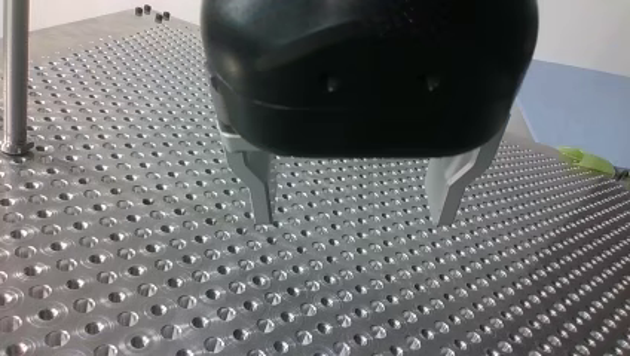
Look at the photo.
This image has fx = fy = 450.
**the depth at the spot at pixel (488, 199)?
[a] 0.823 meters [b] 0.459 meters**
[b]

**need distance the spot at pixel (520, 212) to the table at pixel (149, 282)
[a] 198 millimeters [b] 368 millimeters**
[b]

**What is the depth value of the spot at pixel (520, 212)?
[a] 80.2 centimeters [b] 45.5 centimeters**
[b]

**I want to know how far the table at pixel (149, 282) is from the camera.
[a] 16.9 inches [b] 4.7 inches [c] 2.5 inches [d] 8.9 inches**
[d]

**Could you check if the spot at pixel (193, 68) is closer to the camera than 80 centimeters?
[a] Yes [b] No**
[a]

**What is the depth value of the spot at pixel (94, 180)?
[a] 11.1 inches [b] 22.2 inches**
[a]

